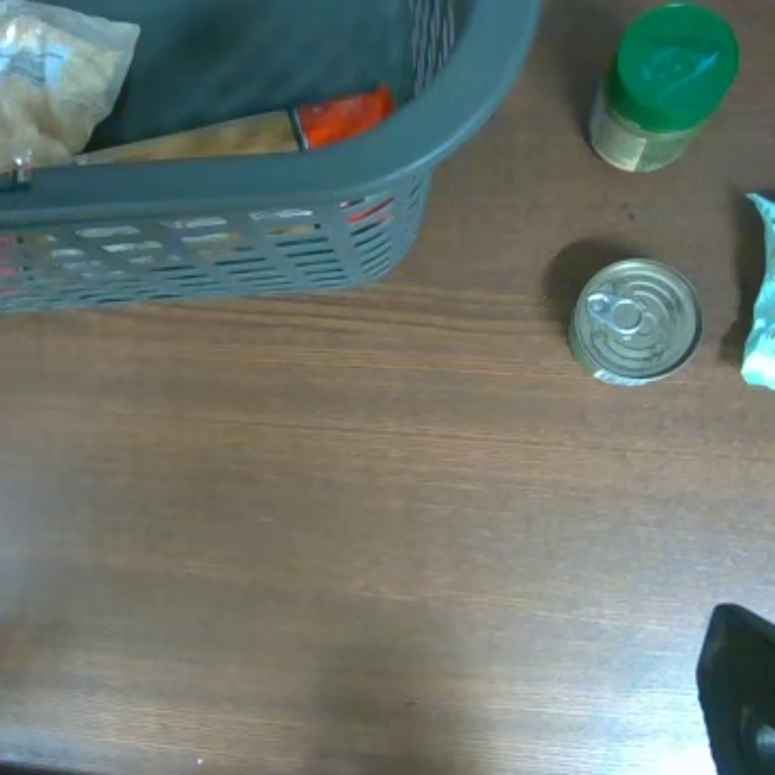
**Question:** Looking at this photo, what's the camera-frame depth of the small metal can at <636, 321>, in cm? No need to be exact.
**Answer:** 43 centimeters

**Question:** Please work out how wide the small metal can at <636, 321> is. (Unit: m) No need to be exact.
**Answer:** 0.08 meters

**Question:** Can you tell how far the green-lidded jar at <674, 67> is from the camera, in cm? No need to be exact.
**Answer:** 39 centimeters

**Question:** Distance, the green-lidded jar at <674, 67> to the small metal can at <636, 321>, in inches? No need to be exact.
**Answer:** 6 inches

